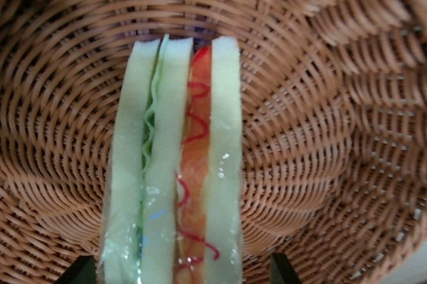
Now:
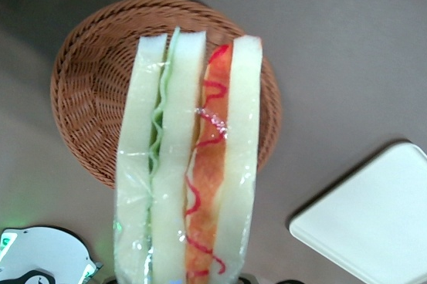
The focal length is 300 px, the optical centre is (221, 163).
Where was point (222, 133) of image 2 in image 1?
moved
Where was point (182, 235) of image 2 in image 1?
moved
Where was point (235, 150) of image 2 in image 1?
moved
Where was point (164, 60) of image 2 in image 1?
moved
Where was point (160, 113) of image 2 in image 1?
moved
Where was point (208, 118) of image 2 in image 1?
moved
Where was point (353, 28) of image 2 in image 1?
out of view
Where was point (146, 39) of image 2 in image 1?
moved
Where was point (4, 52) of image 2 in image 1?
out of view
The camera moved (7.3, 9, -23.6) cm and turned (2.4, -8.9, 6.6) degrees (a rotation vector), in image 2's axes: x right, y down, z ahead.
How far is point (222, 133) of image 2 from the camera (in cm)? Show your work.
Same point in image 1: it moved, so can't triangulate
Depth by eye ≈ 9.8 cm
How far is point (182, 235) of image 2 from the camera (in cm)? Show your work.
Same point in image 1: it moved, so can't triangulate
Depth by eye ≈ 9.5 cm
